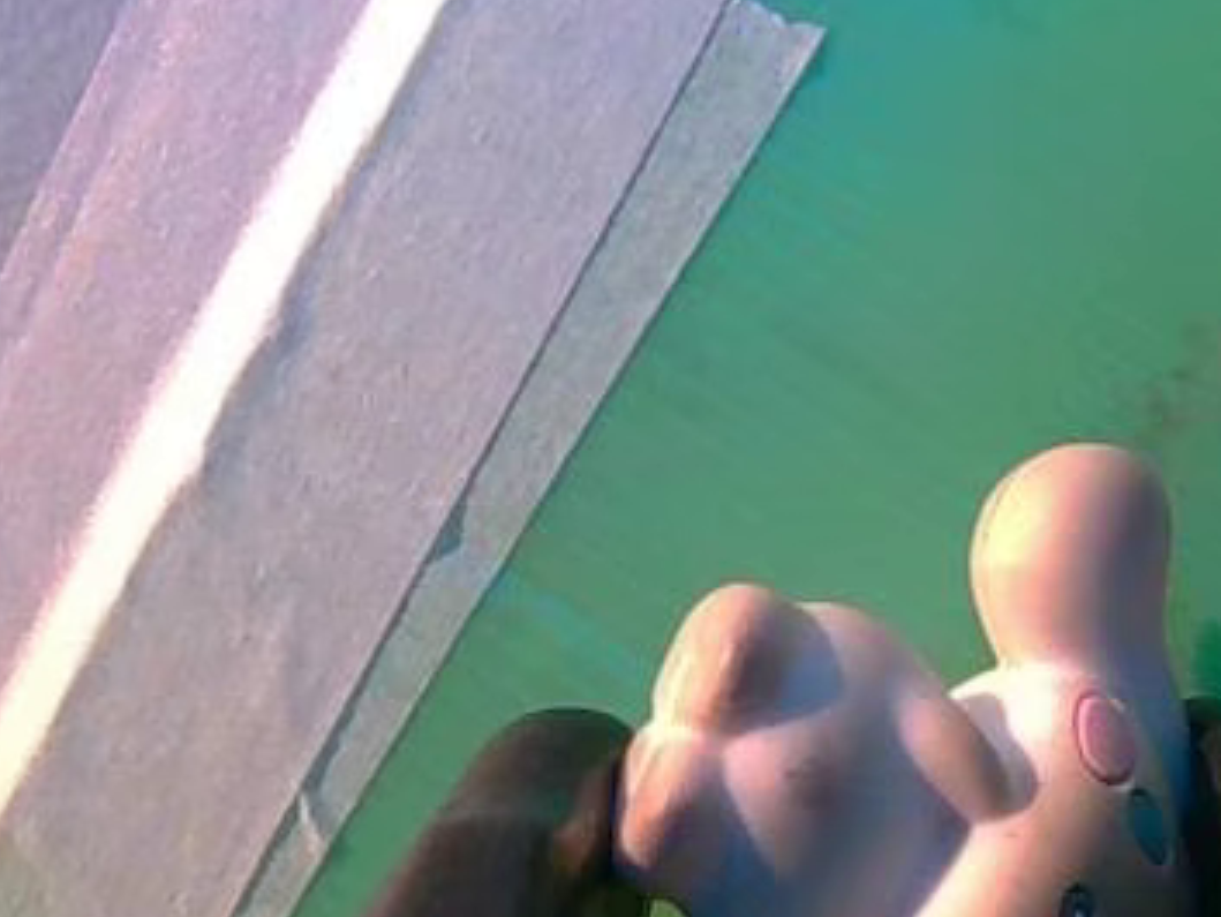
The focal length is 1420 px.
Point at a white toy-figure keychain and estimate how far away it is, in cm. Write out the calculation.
Location: (939, 877)
Opposite edges: (620, 826), (1177, 819)
Size in pixels = sqrt((1177 - 620)^2 + (826 - 819)^2) = 557 px
True size: about 3.3 cm
Distance from the camera = focal length * true size / size in pixels = 1420 * 3.3 / 557 = 8.4 cm
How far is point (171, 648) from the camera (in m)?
0.123
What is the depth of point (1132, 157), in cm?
11.1
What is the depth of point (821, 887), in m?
0.080
